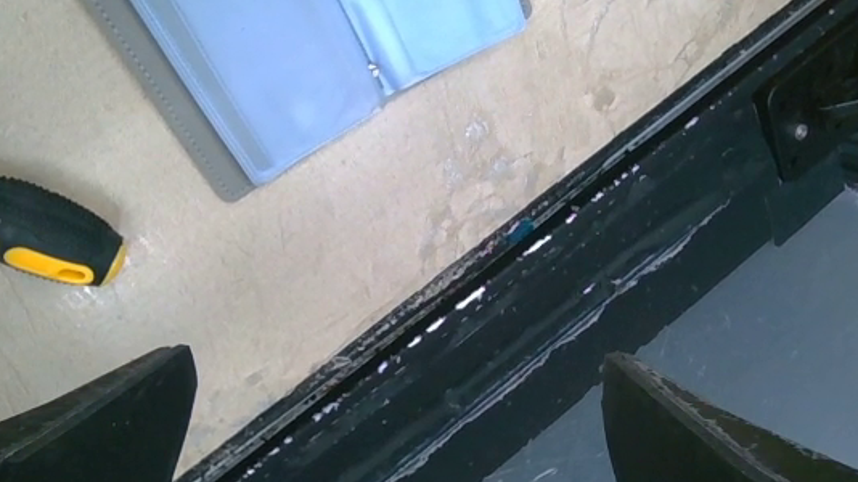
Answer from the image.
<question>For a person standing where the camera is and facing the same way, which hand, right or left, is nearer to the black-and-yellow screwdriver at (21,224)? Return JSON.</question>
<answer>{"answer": "left"}</answer>
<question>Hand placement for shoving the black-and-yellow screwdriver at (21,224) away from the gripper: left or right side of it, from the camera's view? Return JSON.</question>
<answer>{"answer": "right"}</answer>
